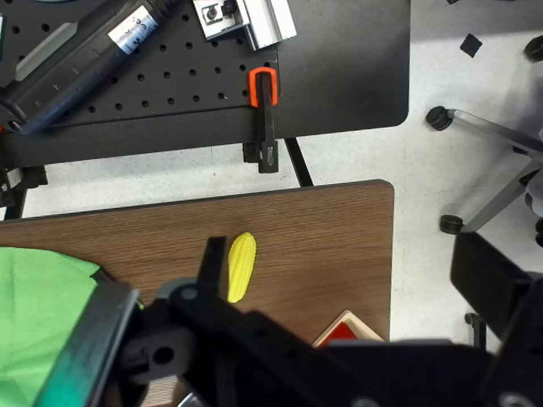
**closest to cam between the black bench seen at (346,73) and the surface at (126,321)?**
the surface at (126,321)

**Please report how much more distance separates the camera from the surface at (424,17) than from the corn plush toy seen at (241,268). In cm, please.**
approximately 60.0 centimeters

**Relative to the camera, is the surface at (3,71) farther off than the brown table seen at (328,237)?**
no

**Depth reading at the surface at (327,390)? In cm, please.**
approximately 7.2 centimeters

